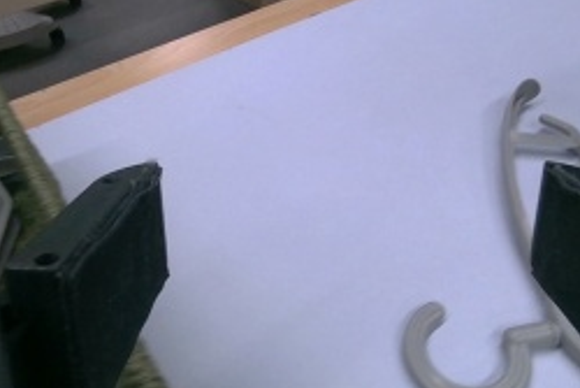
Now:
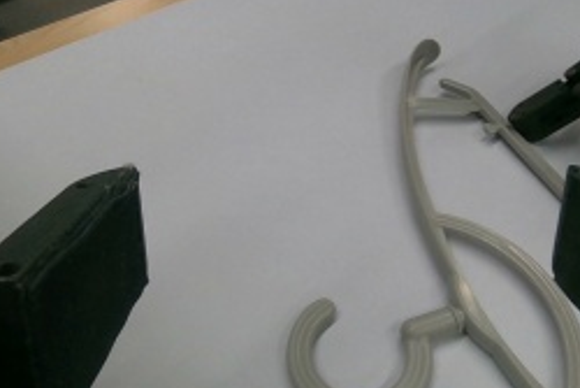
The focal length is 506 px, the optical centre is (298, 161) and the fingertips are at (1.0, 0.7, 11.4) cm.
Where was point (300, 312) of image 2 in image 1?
[413, 312]
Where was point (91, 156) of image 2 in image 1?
[211, 176]
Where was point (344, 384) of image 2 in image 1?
[454, 375]
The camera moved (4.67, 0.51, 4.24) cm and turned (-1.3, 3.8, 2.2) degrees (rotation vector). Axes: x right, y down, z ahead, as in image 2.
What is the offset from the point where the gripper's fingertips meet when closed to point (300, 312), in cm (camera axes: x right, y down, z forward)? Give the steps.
Same point in image 1: (413, 312)
Lens distortion: small
Without the rotation = (413, 312) rotated by (1.3, -3.8, -2.2) degrees = (383, 294)
Parallax in x = 383 - 300 = 83 px
Pixels from centre = 383 - 298 = 85 px
Depth = (focal length * move right - pixels from centre * move ahead) / parallax = (506 * 4.67 - 85 * 4.24) / 83 = (2363.02 - 360.4) / 83 = 2002.62 / 83 = 24.1 cm
Right of the camera = (x - centre x) * depth / focal length = (300 - 298) * 24.1 / 506 = 0.1 cm
Down from the camera = (y - centre y) * depth / focal length = (312 - 161) * 24.1 / 506 = 7.2 cm
Offset = (right, down, depth) - fingertips = (0.1, 7.2, 24.1) - (1.0, 0.7, 11.4) = (-0.9, 6.5, 12.7) cm
Is that point where the fingertips would close? no
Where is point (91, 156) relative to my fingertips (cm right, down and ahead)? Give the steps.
Same point in image 1: (211, 176)
Lens distortion: small
Without the rotation = (211, 176) rotated by (1.3, -3.8, -2.2) degrees = (176, 169)
Parallax in x = 176 - 91 = 85 px
Pixels from centre = 176 - 298 = -122 px
Depth = (focal length * move right - pixels from centre * move ahead) / parallax = (506 * 4.67 - (-122) * 4.24) / 85 = (2363.02 - (-517.28)) / 85 = 2880.3 / 85 = 33.9 cm
Right of the camera = (x - centre x) * depth / focal length = (91 - 298) * 33.9 / 506 = -13.9 cm
Down from the camera = (y - centre y) * depth / focal length = (156 - 161) * 33.9 / 506 = -0.3 cm
Offset = (right, down, depth) - fingertips = (-13.9, -0.3, 33.9) - (1.0, 0.7, 11.4) = (-14.9, -1.0, 22.5) cm
Is that point where the fingertips would close? no
